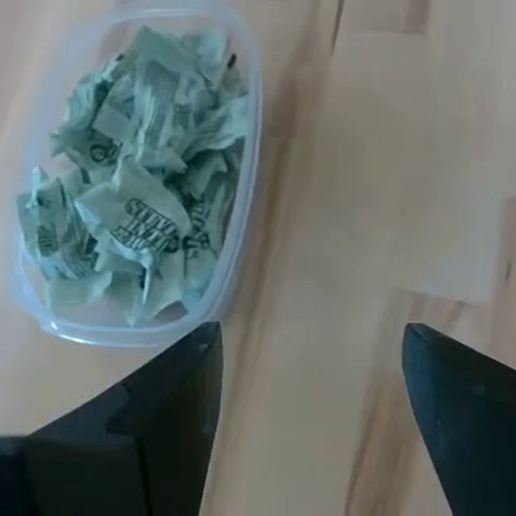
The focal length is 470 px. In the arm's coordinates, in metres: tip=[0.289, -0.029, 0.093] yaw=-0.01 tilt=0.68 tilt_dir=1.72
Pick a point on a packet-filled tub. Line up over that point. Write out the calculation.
Packet-filled tub: at (91, 323)
Where the gripper would land: (324, 375)
Offset right in the image ≈ -0.088 m
Offset up in the image ≈ 0.018 m
Image right, in the arm's axes = (cos(yaw), sin(yaw)) = (cos(-0.01), sin(-0.01)) = (1.000, -0.010)
Image up, in the arm's axes = (-sin(yaw), cos(yaw)) = (0.010, 1.000)
Move = offset right × image right + offset up × image up = -0.088 × (1.000, -0.010) + 0.018 × (0.010, 1.000) = (-0.088, 0.019) m
New position = tip + move = (0.289, -0.029) + (-0.088, 0.019) = (0.201, -0.010) m
Distance to move = √((-0.088)² + 0.019²) = 0.090 m
Lined up before moving (within 0.02 m)? 0.090 ≥ 0.02, so no
